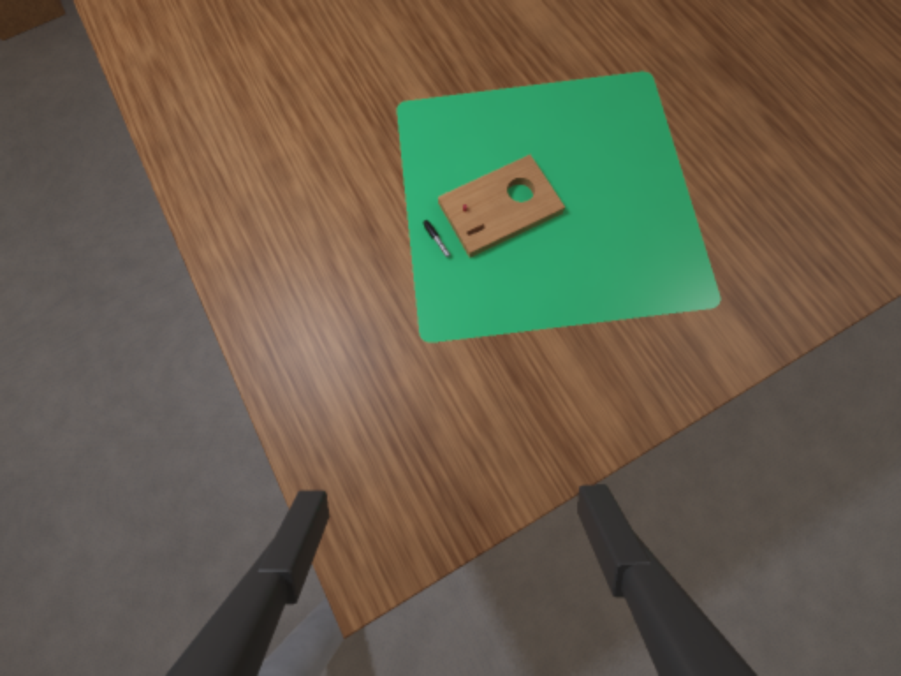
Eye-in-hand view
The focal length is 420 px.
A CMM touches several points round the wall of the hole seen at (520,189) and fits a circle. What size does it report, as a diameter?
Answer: About 3 centimeters.
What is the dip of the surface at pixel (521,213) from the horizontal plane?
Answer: About 1°.
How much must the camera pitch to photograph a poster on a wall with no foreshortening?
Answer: About 75°.
